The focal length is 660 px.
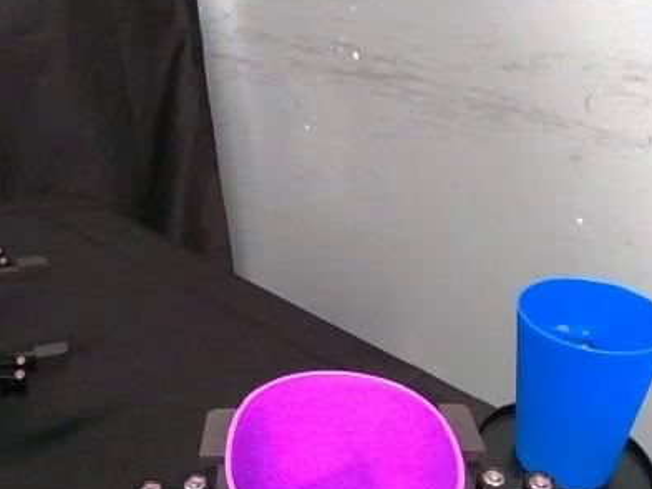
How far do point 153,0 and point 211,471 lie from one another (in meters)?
0.847

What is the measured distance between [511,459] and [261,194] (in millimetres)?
797

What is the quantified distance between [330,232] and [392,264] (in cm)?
11.5

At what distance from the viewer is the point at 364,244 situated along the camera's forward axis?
953 mm

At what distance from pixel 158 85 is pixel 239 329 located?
1.555ft

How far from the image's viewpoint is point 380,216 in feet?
2.997

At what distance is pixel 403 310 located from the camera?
3.099ft

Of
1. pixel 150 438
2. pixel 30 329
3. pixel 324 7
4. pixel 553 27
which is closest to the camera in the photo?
pixel 150 438

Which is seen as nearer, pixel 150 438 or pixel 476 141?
pixel 150 438

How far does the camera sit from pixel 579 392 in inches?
10.84

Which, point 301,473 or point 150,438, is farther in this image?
point 150,438

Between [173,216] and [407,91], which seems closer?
[407,91]

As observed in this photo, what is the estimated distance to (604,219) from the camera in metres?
0.706

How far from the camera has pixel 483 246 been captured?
817 millimetres

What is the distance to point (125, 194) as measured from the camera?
3.064 ft

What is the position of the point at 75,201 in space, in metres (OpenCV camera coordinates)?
(-0.334, -0.058, 0.851)

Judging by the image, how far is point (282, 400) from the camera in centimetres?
16.1

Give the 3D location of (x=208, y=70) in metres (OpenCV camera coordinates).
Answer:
(-0.194, -0.287, 1.056)

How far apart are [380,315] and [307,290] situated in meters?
0.149

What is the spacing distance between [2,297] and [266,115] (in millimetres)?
504

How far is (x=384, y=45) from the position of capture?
0.817m

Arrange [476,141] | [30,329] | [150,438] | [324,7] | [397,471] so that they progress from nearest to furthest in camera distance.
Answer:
[397,471], [150,438], [30,329], [476,141], [324,7]

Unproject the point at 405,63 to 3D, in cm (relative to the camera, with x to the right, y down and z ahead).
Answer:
(9.8, -22.4, 80.5)
